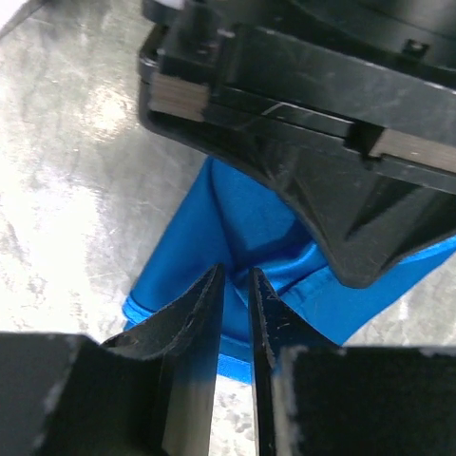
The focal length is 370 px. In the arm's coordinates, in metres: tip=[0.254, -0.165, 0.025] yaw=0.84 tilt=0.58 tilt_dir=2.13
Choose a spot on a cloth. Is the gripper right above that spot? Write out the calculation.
Cloth: pixel (231, 222)
Where the gripper would land: (232, 264)
Gap right in the image ≈ -0.001 m
Gap up in the image ≈ 0.019 m
Image right, in the arm's axes = (cos(yaw), sin(yaw)) = (cos(0.84), sin(0.84)) = (0.667, 0.745)
Image up, in the arm's axes = (-sin(yaw), cos(yaw)) = (-0.745, 0.667)
Move = gap right · image right + gap up · image up = -0.001 · (0.667, 0.745) + 0.019 · (-0.745, 0.667) = (-0.015, 0.012) m
Target = tip + move = (0.254, -0.165) + (-0.015, 0.012) = (0.239, -0.153) m
Length of the move = √((-0.015)² + 0.012²) = 0.019 m
Lined up (within 0.02 m)? 0.019 < 0.02, so yes
